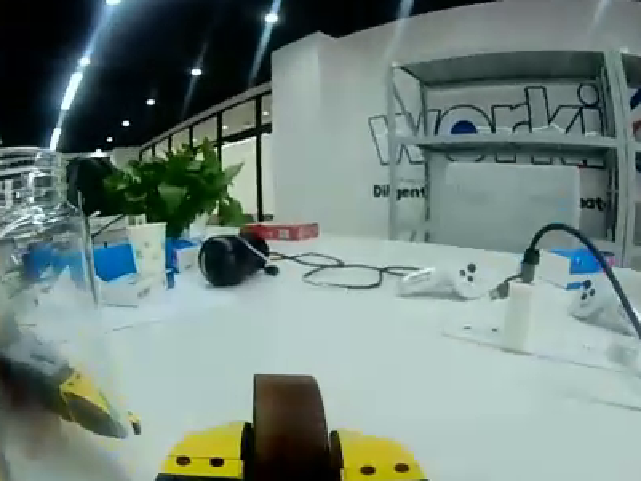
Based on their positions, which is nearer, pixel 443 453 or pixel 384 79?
pixel 443 453

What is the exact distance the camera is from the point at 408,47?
2.507m

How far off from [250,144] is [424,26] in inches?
111.83

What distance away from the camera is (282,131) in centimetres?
329.0

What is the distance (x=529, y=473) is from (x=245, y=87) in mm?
4971

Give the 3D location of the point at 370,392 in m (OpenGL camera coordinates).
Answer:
(0.039, -0.115, -0.240)

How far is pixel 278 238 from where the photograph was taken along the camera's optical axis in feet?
3.667

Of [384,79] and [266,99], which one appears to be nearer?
[384,79]

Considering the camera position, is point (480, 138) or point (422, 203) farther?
point (422, 203)

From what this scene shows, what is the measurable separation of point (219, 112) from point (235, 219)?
15.134 feet

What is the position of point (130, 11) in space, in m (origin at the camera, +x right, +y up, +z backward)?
(-1.629, 2.082, -2.165)

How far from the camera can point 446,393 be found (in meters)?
0.228

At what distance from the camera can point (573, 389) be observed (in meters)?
0.202

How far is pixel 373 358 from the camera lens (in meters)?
0.295

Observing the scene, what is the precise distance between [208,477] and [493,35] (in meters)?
2.890

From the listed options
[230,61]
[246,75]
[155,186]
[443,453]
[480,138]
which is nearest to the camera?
[443,453]

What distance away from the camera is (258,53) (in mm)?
3522

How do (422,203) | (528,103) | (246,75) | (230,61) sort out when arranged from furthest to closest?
1. (246,75)
2. (230,61)
3. (422,203)
4. (528,103)

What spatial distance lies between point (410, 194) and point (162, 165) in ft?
7.267

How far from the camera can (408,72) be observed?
2135 millimetres

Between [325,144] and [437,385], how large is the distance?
292.6 centimetres

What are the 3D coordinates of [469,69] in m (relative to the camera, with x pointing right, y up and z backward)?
(1.009, 1.168, -1.943)

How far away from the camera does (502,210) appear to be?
2.935 feet
